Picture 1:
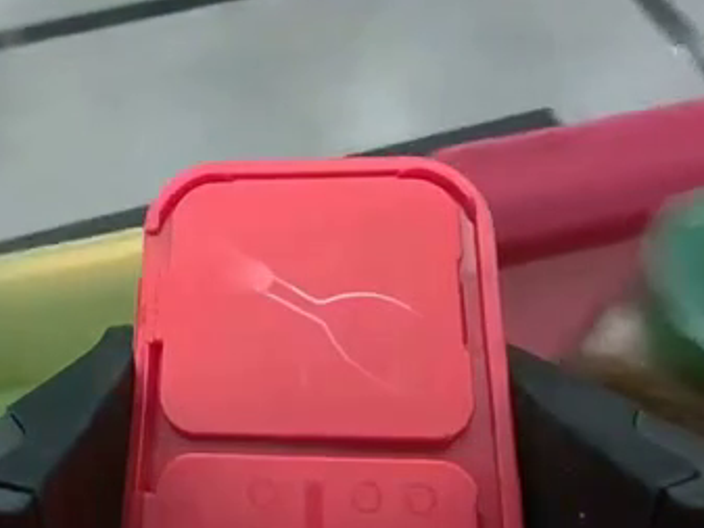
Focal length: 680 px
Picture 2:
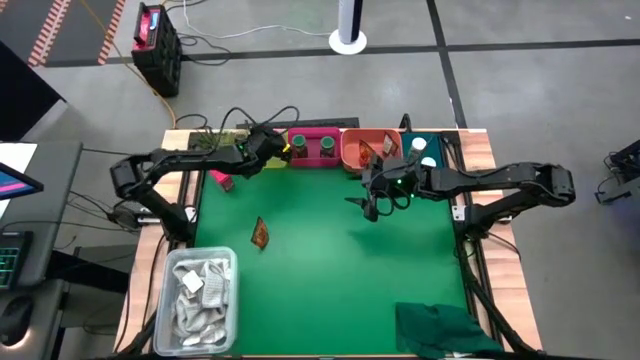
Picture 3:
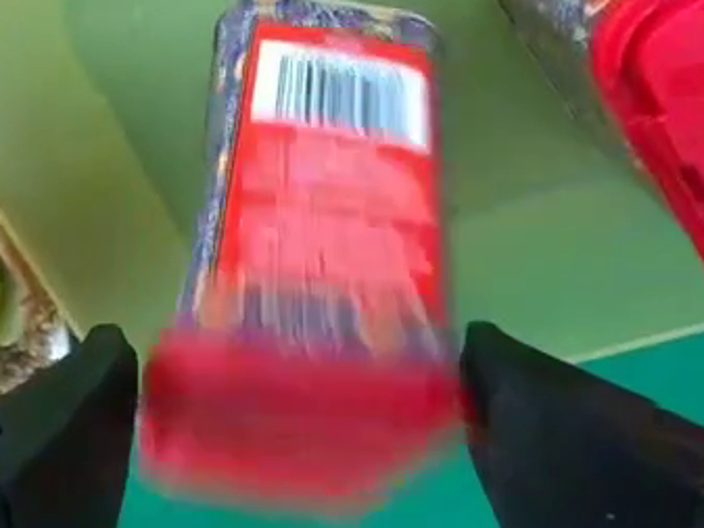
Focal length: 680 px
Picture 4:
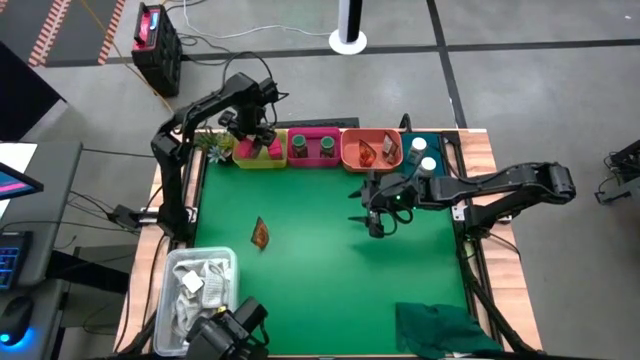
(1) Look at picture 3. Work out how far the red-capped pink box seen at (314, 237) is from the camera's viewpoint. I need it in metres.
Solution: 0.10 m
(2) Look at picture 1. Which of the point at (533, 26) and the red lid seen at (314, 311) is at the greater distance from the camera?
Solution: the point at (533, 26)
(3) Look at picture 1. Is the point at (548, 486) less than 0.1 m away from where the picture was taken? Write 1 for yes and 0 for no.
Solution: 1
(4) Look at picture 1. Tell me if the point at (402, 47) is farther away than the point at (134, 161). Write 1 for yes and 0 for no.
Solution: 1
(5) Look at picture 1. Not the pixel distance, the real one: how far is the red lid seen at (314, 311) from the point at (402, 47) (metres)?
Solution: 1.61 m
